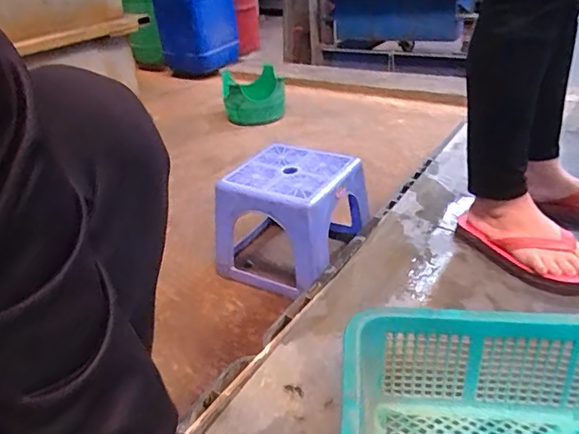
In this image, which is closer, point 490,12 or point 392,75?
point 490,12

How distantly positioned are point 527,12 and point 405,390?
0.49 m

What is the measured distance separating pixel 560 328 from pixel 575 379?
73 millimetres

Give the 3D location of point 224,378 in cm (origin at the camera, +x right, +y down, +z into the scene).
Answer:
(-8.4, 20.7, 65.5)

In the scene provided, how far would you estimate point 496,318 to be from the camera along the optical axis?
1.751ft

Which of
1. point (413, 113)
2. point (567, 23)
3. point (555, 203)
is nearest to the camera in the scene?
point (567, 23)

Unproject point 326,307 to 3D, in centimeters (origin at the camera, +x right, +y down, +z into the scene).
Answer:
(5.4, 13.2, 74.8)

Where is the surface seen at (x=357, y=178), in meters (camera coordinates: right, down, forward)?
(0.137, -0.077, 1.026)

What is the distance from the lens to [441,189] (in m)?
1.04

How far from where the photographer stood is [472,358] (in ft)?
1.83

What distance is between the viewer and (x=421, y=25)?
2.42 meters

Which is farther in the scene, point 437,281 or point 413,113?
point 413,113

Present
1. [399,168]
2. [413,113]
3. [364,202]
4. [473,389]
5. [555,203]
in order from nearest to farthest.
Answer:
[473,389], [555,203], [364,202], [399,168], [413,113]

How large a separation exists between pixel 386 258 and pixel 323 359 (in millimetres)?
250

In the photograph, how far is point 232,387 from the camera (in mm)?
630

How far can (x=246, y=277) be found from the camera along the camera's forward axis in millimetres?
1036

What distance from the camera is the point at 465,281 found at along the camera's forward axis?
795 millimetres

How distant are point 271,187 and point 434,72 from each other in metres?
1.48

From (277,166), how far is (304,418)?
54.0 cm

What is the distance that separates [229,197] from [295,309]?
0.30 m

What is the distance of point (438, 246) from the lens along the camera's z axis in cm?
85.3

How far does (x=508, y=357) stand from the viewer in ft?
1.80

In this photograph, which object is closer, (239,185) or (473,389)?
(473,389)
